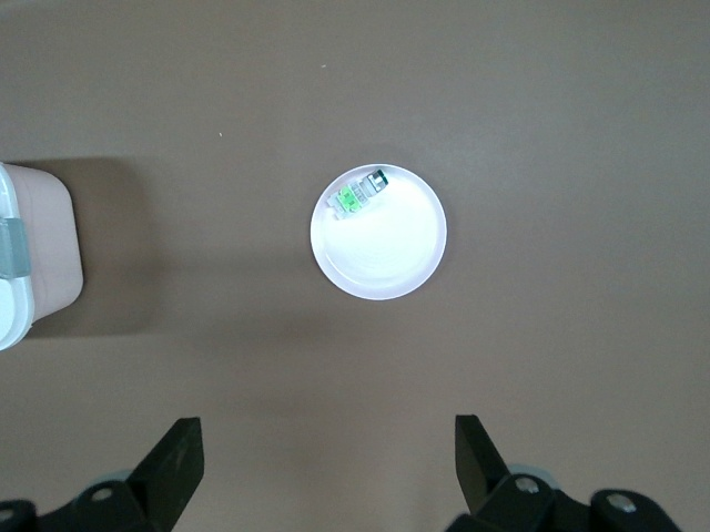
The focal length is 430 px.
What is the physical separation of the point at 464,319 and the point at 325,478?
32.6cm

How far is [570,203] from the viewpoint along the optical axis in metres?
0.59

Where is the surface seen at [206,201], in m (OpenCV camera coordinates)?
(-0.211, -0.094, 0.602)

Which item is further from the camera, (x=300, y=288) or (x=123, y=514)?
(x=300, y=288)

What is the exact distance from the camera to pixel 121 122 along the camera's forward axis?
0.59 meters

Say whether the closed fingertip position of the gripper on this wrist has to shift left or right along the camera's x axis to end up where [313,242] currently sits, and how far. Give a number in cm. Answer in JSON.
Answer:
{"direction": "left", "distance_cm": 5.0}

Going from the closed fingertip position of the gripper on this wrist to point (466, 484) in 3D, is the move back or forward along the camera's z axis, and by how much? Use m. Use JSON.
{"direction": "back", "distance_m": 0.033}

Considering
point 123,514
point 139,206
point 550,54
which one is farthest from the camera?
point 139,206

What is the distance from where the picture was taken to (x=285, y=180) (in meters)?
0.59

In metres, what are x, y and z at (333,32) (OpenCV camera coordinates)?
(-0.032, -0.310, 0.562)

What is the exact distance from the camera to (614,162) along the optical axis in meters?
0.58

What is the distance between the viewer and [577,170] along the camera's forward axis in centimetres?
58.0

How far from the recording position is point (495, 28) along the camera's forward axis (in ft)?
1.82

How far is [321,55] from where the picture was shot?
1.861 ft

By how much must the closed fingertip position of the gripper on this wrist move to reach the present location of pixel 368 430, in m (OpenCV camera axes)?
(0.028, 0.186, 0.483)

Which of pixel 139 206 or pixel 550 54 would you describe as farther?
pixel 139 206

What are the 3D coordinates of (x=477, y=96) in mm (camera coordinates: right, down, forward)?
(160, -228, 569)

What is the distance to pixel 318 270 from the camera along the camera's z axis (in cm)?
61.2

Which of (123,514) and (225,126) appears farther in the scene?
(225,126)

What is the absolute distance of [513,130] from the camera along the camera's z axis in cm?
57.4

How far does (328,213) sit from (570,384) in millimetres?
431

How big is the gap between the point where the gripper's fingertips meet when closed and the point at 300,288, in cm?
45.9

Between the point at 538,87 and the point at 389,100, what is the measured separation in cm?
19.8

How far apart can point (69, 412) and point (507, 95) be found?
0.79 meters

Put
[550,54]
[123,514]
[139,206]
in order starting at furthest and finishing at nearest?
[139,206], [550,54], [123,514]

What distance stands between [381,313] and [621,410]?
1.270 ft

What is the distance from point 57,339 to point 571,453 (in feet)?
2.61
